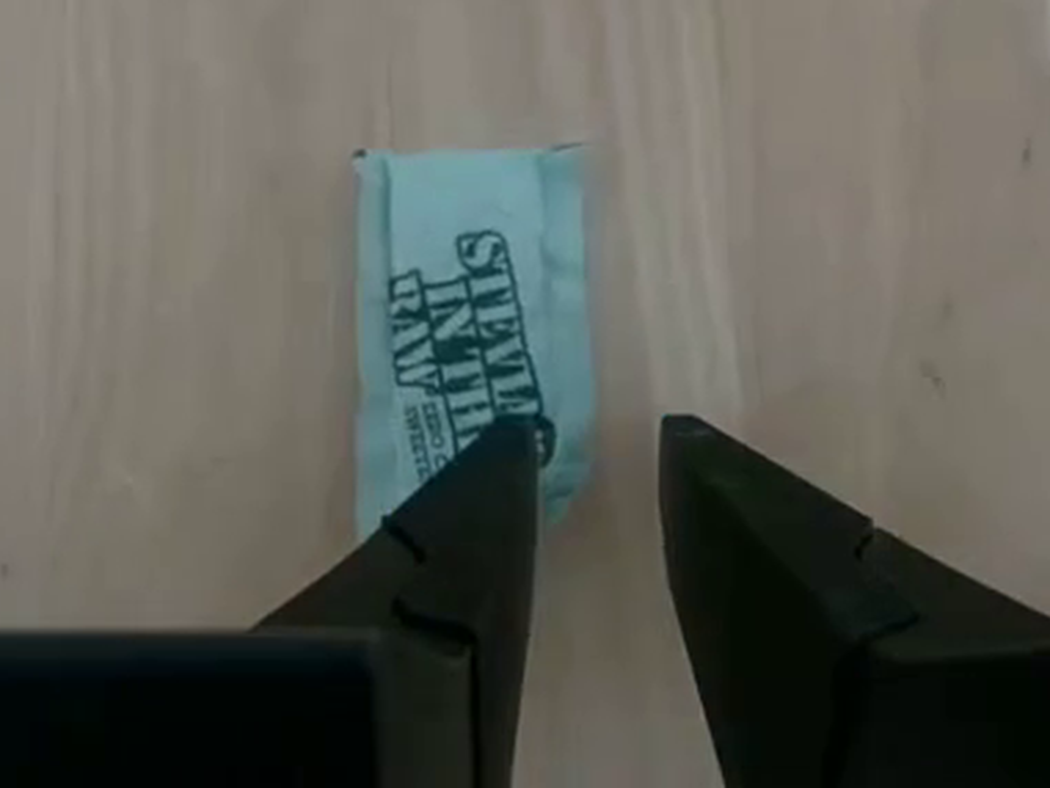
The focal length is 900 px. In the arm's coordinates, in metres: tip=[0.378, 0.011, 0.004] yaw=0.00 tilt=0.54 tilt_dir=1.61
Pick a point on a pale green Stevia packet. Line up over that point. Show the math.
Pale green Stevia packet: at (467, 320)
Spot straight below the gripper: (589, 451)
Gap right in the picture ~ -0.016 m
Gap up in the picture ~ 0.018 m
Picture right, in the arm's axes = (cos(yaw), sin(yaw)) = (cos(0.00), sin(0.00)) = (1.000, 0.000)
Picture up, in the arm's axes = (-sin(yaw), cos(yaw)) = (0.000, 1.000)
Move = gap right * picture right + gap up * picture up = -0.016 * (1.000, 0.000) + 0.018 * (0.000, 1.000) = (-0.016, 0.018) m
Goal = tip + move = (0.378, 0.011) + (-0.016, 0.018) = (0.362, 0.029) m
Length of the move = sqrt((-0.016)**2 + 0.018**2) = 0.024 m
Lined up already (within 0.02 m)? 0.024 >= 0.02, so no
